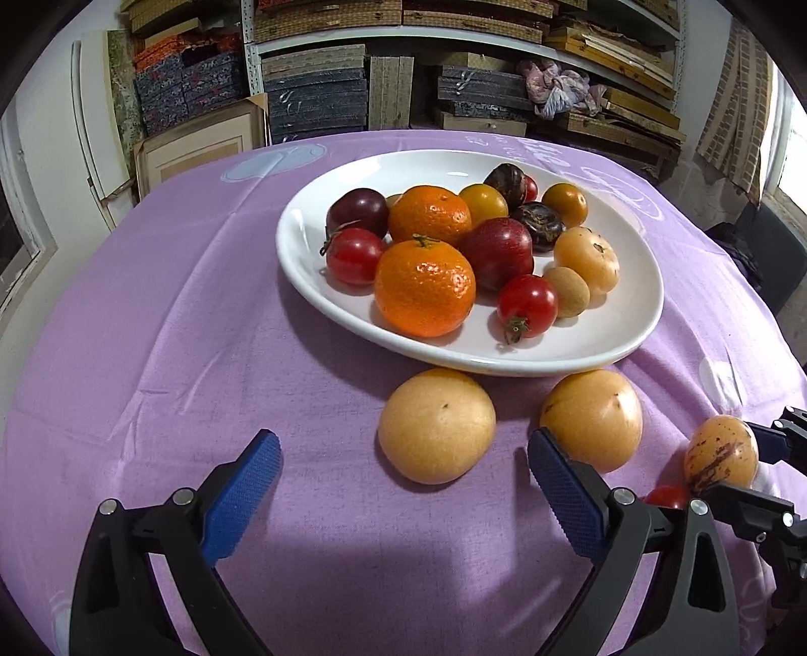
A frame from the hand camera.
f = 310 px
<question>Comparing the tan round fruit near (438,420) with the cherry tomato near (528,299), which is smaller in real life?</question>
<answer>cherry tomato</answer>
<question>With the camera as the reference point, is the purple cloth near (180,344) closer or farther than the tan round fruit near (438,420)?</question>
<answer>farther</answer>
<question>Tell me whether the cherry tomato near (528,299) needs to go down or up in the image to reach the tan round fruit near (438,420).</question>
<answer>down</answer>
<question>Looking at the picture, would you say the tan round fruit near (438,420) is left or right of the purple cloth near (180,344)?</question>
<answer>right</answer>
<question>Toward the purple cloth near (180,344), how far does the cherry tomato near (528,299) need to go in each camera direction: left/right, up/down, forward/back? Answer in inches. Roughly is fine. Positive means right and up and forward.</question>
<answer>-8, -1, +1</answer>
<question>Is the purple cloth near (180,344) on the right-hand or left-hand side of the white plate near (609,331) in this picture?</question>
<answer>left</answer>
